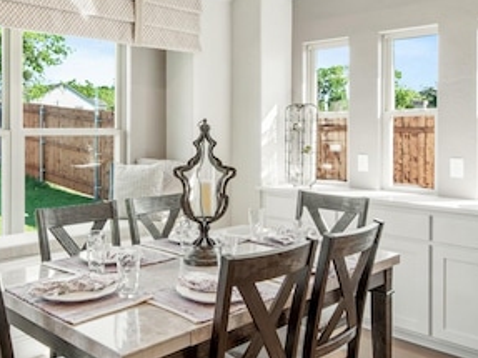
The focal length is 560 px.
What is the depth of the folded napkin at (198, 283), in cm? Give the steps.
Edge pixels: (179, 277), (217, 284)
Real size ≈ 13.9 cm
Size in pixels = √((217 − 179)² + (284 − 277)²) = 39 px
Depth = focal length × real size / size in pixels = 560 × 13.9 / 39 = 199.6 cm
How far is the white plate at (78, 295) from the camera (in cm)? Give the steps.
Edge pixels: (31, 292), (116, 290)
Real size ≈ 29.0 cm
Size in pixels = √((116 − 31)² + (292 − 290)²) = 85 px
Depth = focal length × real size / size in pixels = 560 × 29.0 / 85 = 191.1 cm
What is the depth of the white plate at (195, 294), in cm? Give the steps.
Edge pixels: (175, 291), (216, 300)
Real size ≈ 14.4 cm
Size in pixels = √((216 − 175)² + (300 − 291)²) = 42 px
Depth = focal length × real size / size in pixels = 560 × 14.4 / 42 = 192.0 cm
